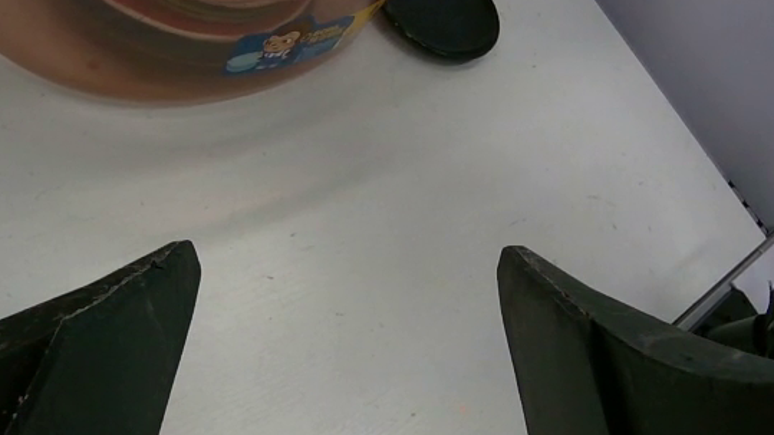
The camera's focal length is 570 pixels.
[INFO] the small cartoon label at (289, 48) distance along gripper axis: 25.1 cm
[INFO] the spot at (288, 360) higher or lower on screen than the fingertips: Lower
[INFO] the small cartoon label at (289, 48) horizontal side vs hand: Left
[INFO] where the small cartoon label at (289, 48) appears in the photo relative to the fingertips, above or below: Above
